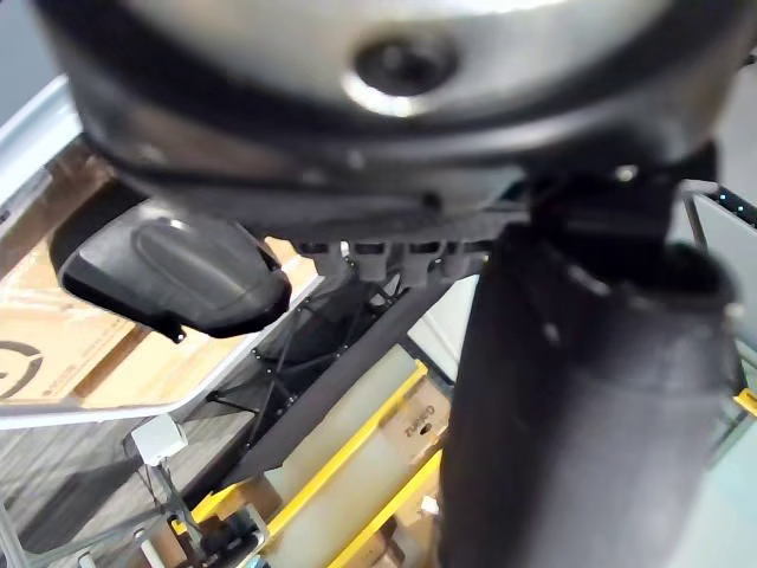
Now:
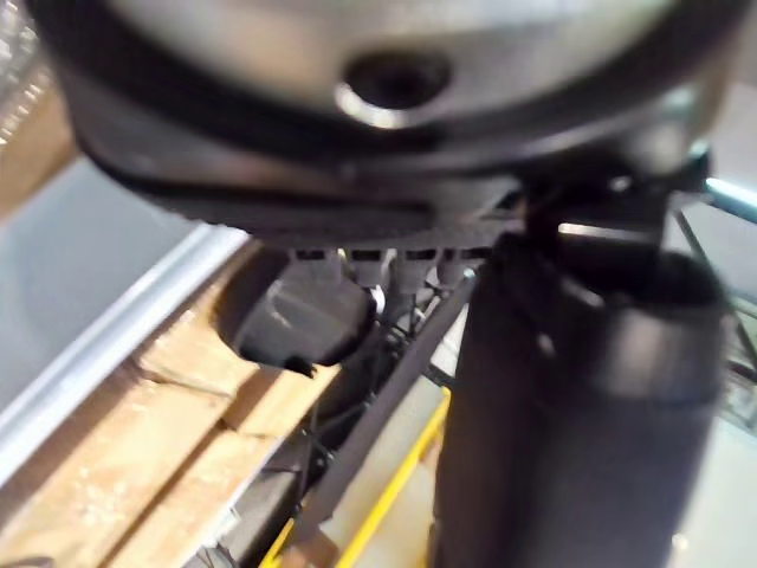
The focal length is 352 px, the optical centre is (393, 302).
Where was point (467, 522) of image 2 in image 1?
on the gripper
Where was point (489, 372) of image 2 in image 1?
on the gripper
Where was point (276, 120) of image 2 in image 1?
moved
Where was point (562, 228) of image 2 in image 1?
moved
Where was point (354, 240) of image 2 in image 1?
on the gripper
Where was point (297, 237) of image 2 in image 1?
on the gripper
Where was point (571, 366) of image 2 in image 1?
on the gripper
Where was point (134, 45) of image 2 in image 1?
on the gripper
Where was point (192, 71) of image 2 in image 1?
on the gripper
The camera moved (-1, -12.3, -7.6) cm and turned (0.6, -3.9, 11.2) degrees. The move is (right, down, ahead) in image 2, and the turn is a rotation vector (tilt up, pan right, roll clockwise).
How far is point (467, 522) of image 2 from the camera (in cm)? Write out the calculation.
Same point in image 1: it moves with the camera, so can't triangulate
Estimated depth ≈ 6.7 cm
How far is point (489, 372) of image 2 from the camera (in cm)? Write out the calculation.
Same point in image 1: it moves with the camera, so can't triangulate
Estimated depth ≈ 6.1 cm
